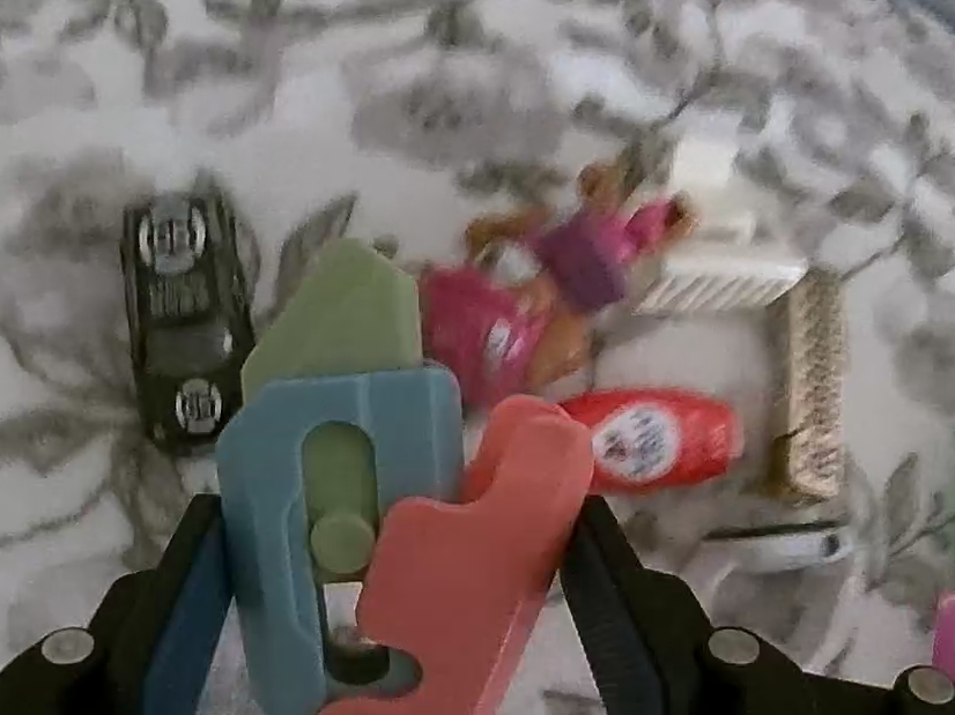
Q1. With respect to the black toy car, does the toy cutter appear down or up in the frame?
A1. down

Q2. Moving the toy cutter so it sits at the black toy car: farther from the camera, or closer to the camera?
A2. farther

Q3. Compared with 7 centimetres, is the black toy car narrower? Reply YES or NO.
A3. YES

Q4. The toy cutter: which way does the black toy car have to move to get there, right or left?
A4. right

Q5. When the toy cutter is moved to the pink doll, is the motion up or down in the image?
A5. up

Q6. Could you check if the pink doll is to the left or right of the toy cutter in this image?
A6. right

